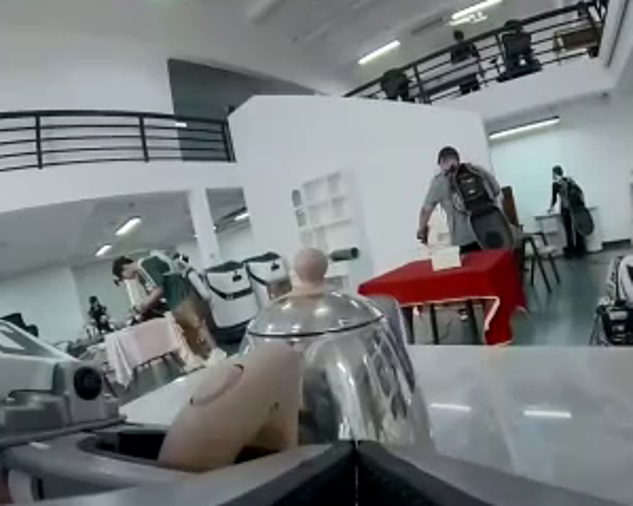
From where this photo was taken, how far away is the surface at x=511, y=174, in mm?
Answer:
4563 mm.
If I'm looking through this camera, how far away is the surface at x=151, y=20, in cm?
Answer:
451 cm.
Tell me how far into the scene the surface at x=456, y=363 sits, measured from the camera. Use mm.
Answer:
517 mm.
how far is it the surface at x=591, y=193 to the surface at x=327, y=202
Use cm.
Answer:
399 cm.
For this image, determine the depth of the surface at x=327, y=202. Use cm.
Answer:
410 cm.
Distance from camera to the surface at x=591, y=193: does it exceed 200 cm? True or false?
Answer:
True.
